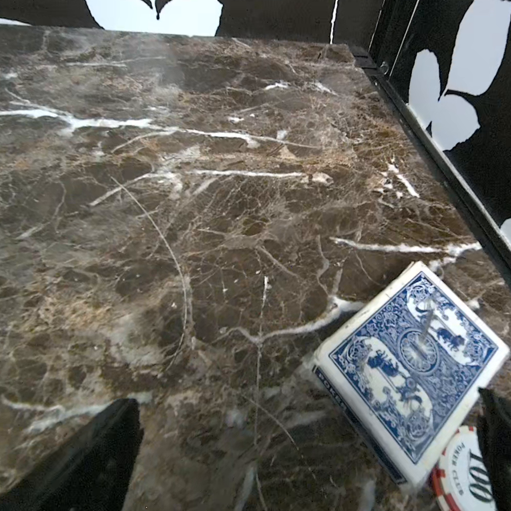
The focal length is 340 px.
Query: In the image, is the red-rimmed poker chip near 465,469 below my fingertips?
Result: yes
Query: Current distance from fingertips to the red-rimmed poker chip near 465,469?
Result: around 4.4 in
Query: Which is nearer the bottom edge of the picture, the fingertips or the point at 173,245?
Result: the fingertips
